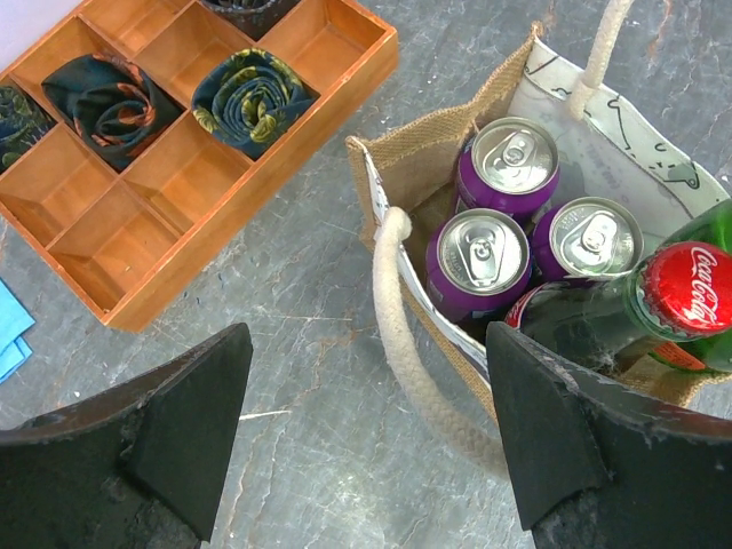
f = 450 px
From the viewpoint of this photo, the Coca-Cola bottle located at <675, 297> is 12.3 centimeters away.
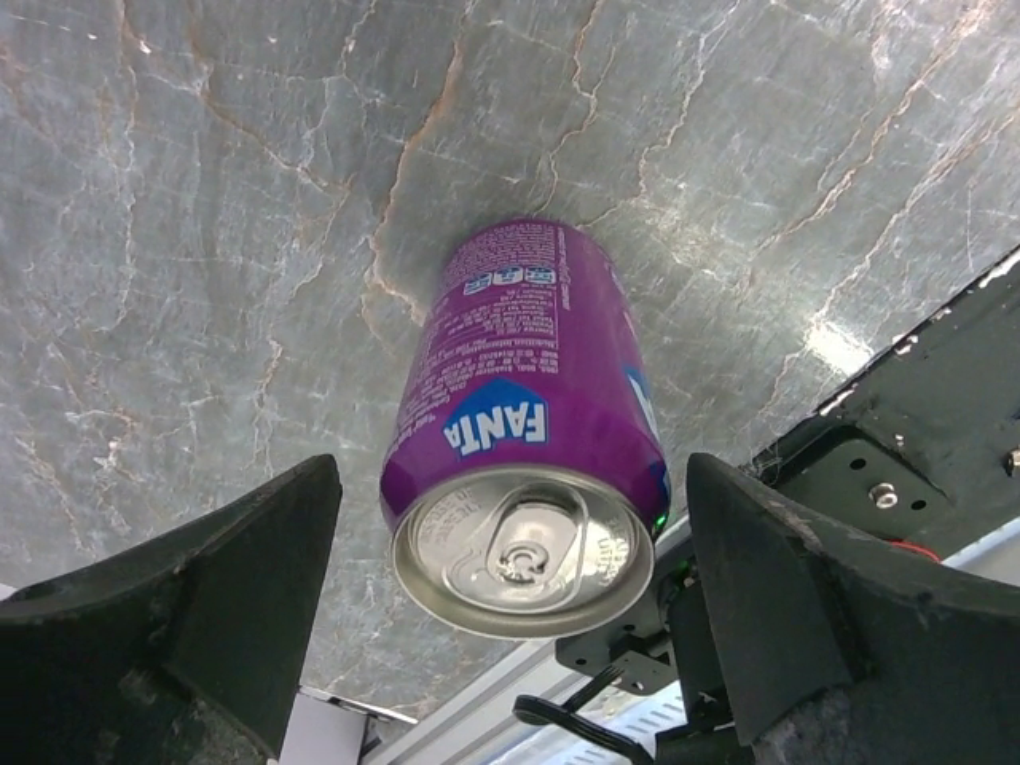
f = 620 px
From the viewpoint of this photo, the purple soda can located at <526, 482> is 11.8 centimeters away.
